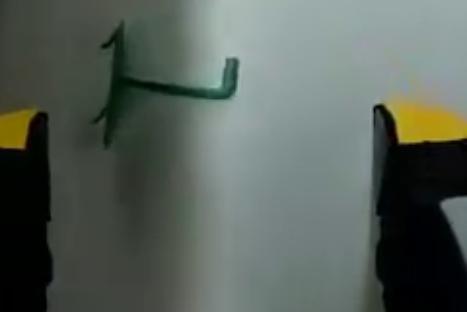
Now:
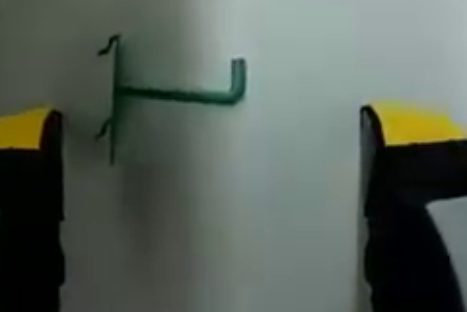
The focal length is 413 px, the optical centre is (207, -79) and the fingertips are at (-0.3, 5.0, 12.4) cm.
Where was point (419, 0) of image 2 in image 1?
[419, 8]
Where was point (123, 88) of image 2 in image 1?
[123, 79]
